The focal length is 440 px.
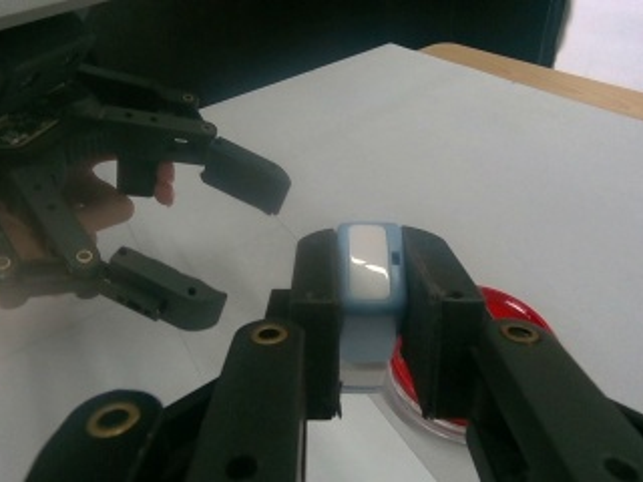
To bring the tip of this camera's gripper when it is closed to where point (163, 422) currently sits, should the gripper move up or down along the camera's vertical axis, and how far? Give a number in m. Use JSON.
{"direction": "down", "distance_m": 0.018}

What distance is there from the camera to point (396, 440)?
186 millimetres

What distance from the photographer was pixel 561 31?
1.521 m

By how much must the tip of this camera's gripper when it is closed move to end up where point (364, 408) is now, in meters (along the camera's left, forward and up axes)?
(-0.009, 0.086, -0.070)

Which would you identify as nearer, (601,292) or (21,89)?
(21,89)

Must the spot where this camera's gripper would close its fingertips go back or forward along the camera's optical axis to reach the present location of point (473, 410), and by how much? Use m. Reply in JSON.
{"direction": "back", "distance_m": 0.036}

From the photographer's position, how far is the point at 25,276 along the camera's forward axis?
13.8cm

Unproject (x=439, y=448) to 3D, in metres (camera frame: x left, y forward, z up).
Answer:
(-0.049, 0.180, -0.087)

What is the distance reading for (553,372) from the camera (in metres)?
0.060

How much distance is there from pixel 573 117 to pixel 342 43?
0.933 m

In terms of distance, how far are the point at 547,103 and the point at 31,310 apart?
1.459 feet

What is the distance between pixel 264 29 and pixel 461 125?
2.830 feet

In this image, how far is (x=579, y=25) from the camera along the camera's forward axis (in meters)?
1.468

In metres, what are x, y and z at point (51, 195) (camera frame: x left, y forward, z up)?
(0.094, 0.153, 0.016)

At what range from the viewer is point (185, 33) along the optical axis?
1028 mm

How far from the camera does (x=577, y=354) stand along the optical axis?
0.204 meters

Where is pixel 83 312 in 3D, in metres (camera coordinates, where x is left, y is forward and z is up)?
(0.146, 0.269, -0.044)

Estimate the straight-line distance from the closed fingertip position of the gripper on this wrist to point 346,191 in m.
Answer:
0.223

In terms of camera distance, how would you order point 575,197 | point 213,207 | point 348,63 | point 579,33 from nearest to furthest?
point 575,197, point 213,207, point 348,63, point 579,33

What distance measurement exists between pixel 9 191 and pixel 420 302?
15.1 cm

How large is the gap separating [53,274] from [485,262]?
0.217 m

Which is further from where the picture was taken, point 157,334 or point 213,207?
point 213,207

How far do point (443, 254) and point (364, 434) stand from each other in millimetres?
129

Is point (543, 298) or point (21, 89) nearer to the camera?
point (21, 89)

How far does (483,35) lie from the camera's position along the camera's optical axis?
1302mm

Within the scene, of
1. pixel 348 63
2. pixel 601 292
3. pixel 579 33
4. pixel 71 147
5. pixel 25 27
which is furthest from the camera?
pixel 579 33

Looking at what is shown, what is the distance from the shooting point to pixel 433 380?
0.250 ft
